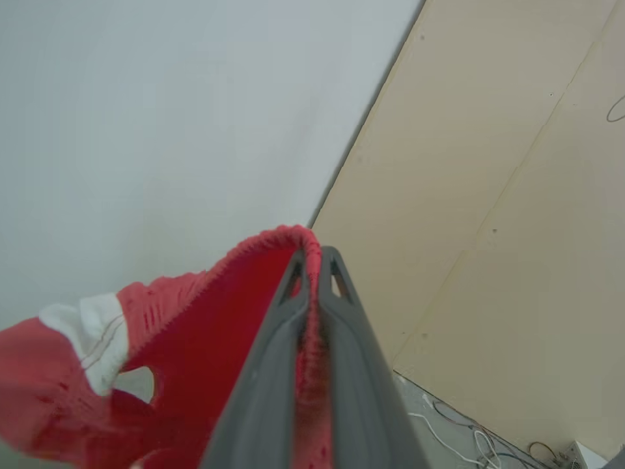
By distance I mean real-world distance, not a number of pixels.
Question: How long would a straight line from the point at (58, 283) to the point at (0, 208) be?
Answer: 5.7 inches

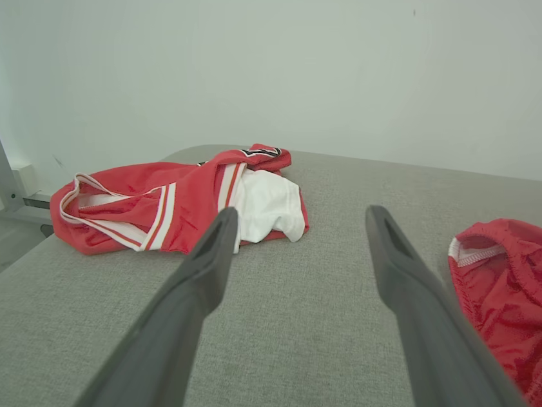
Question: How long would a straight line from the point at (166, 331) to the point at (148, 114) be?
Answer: 31.4 inches

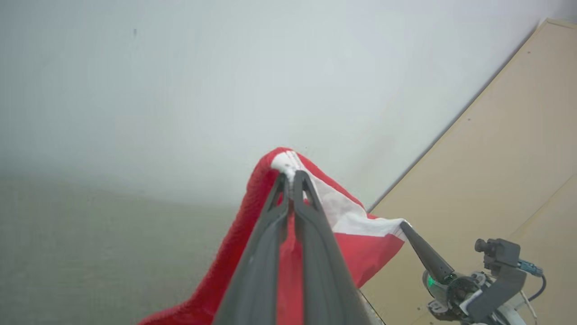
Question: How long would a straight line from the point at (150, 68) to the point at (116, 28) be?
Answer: 3.1 inches

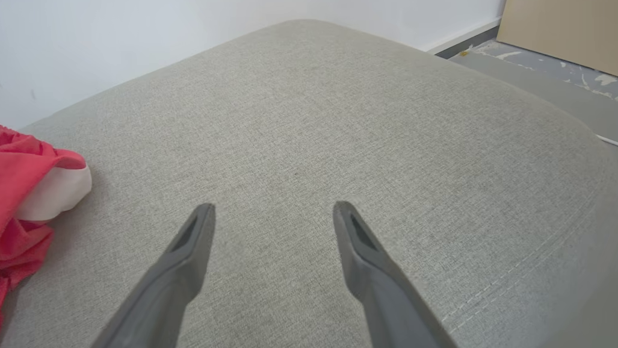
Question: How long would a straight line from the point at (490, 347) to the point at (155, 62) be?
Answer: 25.5 inches

